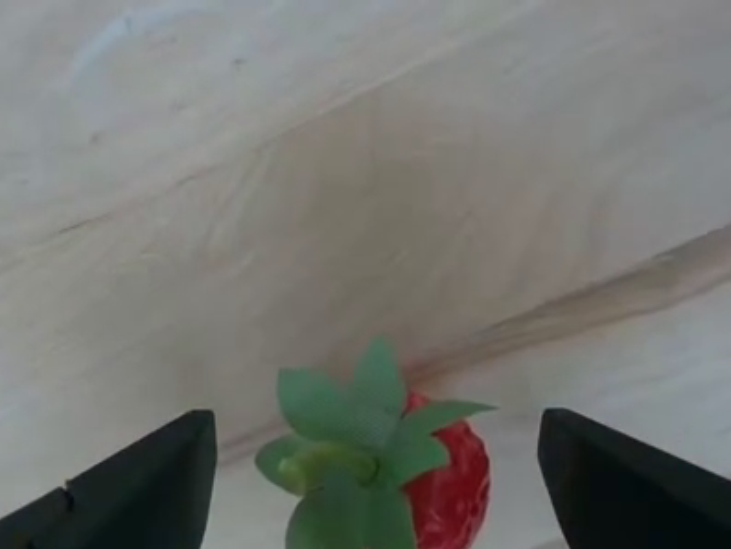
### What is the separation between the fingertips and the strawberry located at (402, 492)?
approximately 1.4 cm

